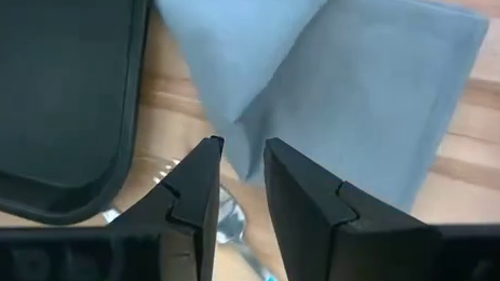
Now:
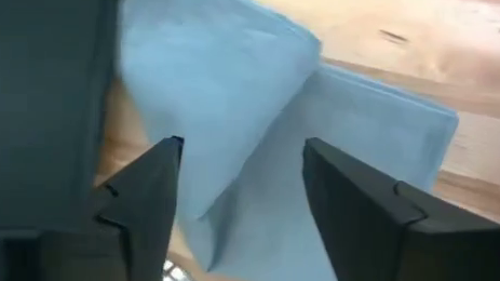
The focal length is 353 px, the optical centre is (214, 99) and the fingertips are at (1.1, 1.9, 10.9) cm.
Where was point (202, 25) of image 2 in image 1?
out of view
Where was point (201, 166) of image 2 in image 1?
[235, 81]
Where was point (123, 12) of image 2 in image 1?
out of view
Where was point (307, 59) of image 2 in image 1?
out of view
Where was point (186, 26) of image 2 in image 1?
out of view
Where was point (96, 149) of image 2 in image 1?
[138, 85]
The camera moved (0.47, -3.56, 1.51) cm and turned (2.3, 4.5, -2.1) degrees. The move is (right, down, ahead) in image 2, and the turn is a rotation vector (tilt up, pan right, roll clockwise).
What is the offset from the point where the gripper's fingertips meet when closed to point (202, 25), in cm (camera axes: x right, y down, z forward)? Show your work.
In image 1: out of view, so can't triangulate
Estimated depth ≈ 18.4 cm
Right of the camera = (x - centre x) · depth / focal length = (202 - 214) · 18.4 / 353 = -0.6 cm
Down from the camera = (y - centre y) · depth / focal length = (25 - 99) · 18.4 / 353 = -3.9 cm
Offset = (right, down, depth) - fingertips = (-0.6, -3.9, 18.4) - (1.1, 1.9, 10.9) = (-1.7, -5.8, 7.5) cm
Between the fingers? no
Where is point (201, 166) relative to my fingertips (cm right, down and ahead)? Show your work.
In image 1: (235, 81)
Lens distortion: small
Without the rotation = (235, 81) rotated by (-2.3, -4.5, 2.1) degrees = (208, 95)
Parallax in y = 95 - 166 = -71 px
Pixels from centre = 95 - 99 = -4 px
Depth = (focal length · move down - pixels from centre · move ahead) / parallax = (353 · (-3.56) - (-4) · 1.51) / (-71) = (-1256.68 - (-6.04)) / (-71) = -1250.64 / (-71) = 17.6 cm
Right of the camera = (x - centre x) · depth / focal length = (201 - 214) · 17.6 / 353 = -0.6 cm
Down from the camera = (y - centre y) · depth / focal length = (166 - 99) · 17.6 / 353 = 3.3 cm
Offset = (right, down, depth) - fingertips = (-0.6, 3.3, 17.6) - (1.1, 1.9, 10.9) = (-1.7, 1.4, 6.7) cm
Between the fingers? no
